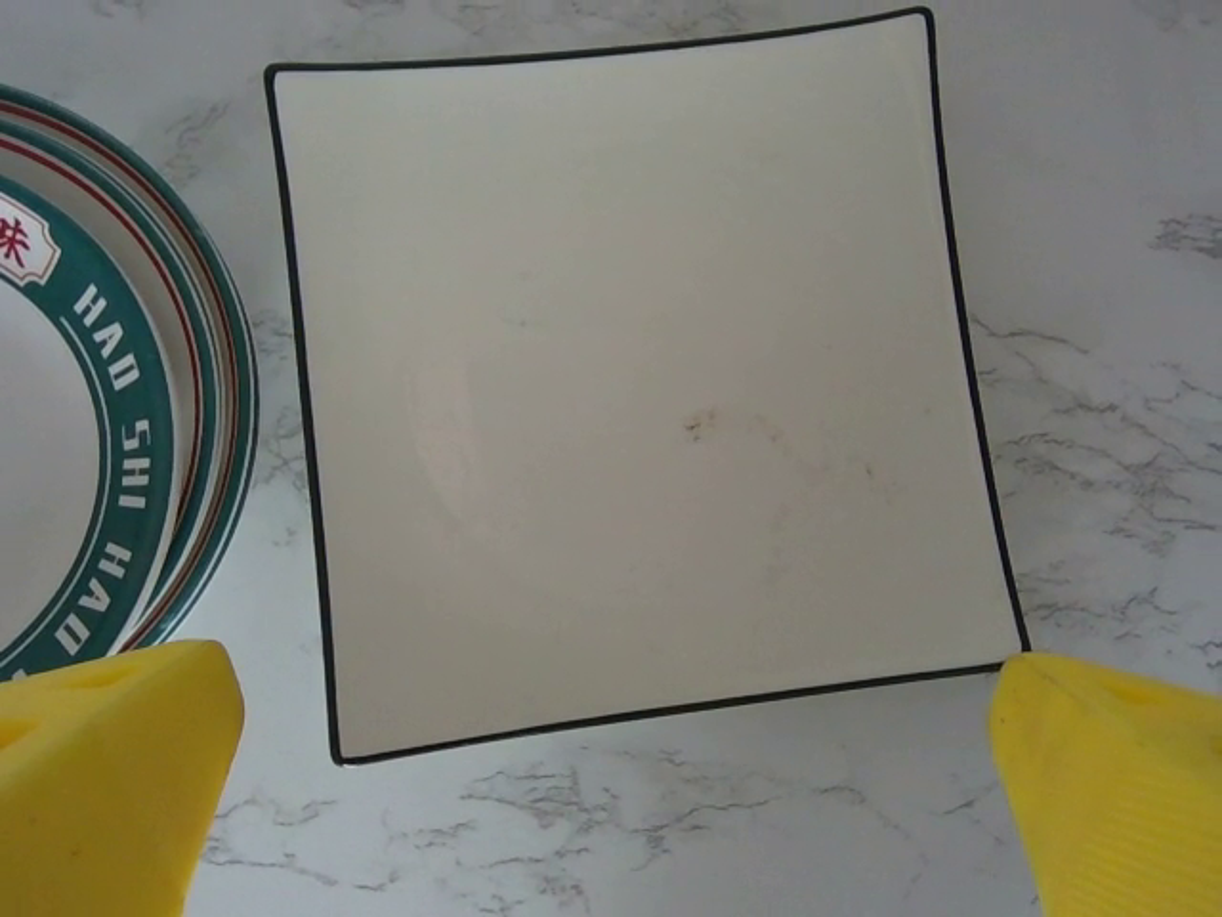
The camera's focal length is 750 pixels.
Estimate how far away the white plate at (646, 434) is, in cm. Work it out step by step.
Real size ≈ 21.8 cm
Edges: (308, 415), (966, 352)
Apparent size = √((966 − 308)² + (415 − 352)²) = 661 px
Distance from the camera = focal length × real size / apparent size = 750 × 21.8 / 661 = 24.7 cm
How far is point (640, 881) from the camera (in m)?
0.24
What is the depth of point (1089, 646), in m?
0.26
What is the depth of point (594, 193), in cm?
25.3
